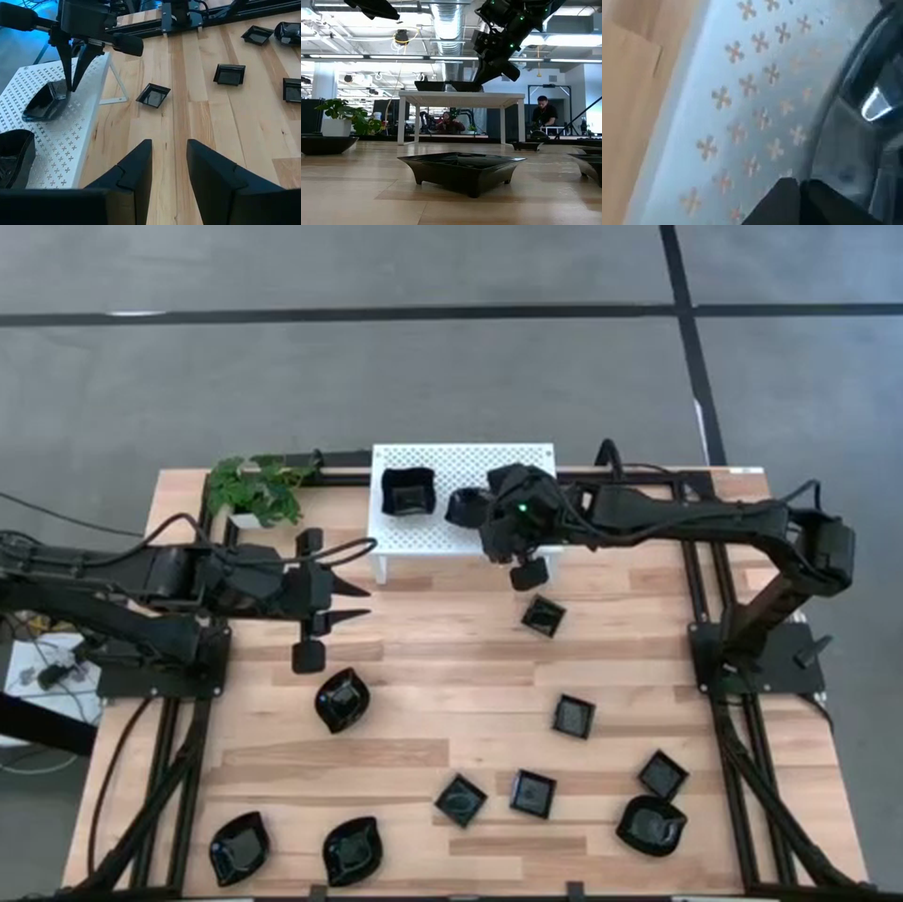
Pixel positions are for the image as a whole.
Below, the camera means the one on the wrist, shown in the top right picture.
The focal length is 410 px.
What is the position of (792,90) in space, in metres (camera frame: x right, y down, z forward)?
(0.014, -0.007, 0.145)

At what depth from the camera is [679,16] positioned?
277 millimetres

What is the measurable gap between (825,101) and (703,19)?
0.055 m

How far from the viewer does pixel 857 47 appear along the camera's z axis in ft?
0.547

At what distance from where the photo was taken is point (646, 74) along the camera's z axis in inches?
10.23

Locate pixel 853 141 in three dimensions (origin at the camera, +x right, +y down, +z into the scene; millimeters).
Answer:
(38, 11, 153)

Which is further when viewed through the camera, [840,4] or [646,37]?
[646,37]

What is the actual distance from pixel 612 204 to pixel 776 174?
13.9cm

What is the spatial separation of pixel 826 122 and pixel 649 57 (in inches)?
5.93

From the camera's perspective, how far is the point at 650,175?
4.54 inches

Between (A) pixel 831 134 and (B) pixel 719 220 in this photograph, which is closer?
(B) pixel 719 220

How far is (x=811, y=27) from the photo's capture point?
0.154 metres

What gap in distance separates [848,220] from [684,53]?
75 mm

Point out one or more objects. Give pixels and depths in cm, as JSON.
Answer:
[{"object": "glossy dish", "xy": [875, 136], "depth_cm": 15.9}, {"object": "rack", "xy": [762, 61], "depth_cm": 13.9}]

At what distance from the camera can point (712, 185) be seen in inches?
4.83

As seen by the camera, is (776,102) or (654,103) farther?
(654,103)

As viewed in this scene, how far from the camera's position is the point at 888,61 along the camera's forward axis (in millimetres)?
171

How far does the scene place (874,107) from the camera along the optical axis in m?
0.162
